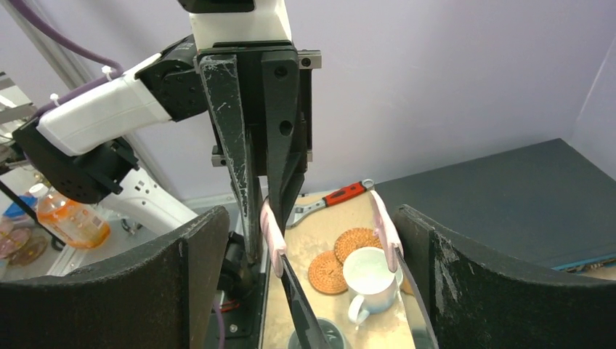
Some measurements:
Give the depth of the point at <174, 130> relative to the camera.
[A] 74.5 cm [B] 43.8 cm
[A] 74.5 cm
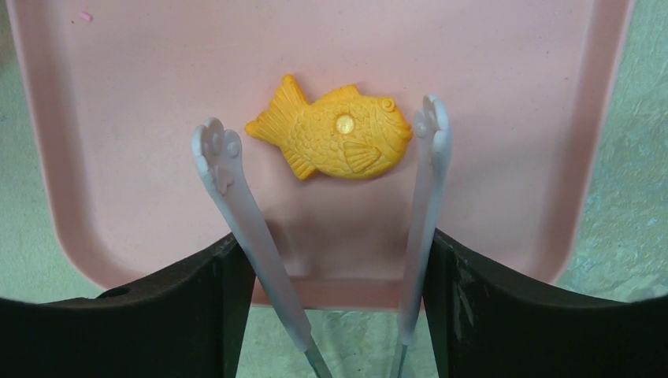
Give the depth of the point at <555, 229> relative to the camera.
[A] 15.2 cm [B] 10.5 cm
[A] 15.2 cm
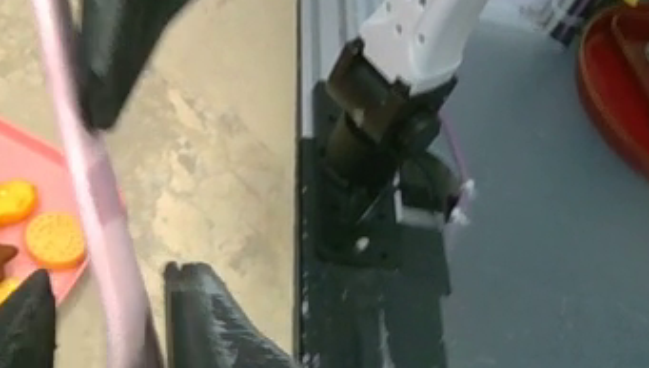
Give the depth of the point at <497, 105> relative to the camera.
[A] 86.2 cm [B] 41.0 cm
[A] 86.2 cm
